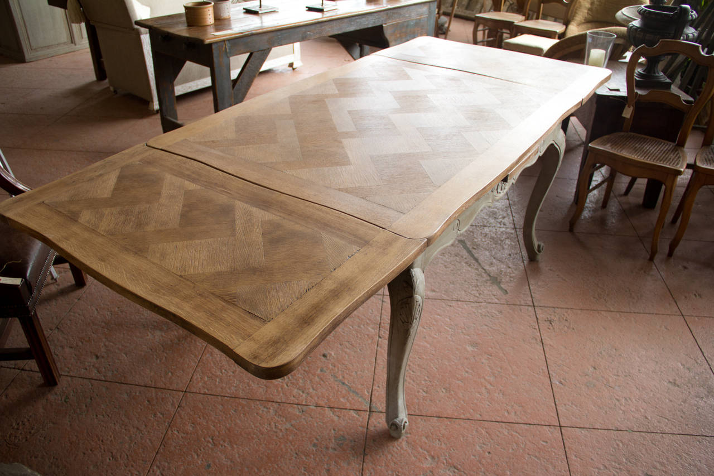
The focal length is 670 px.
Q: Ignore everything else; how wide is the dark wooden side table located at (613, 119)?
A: The real-world width of the dark wooden side table located at (613, 119) is close to 0.60 meters.
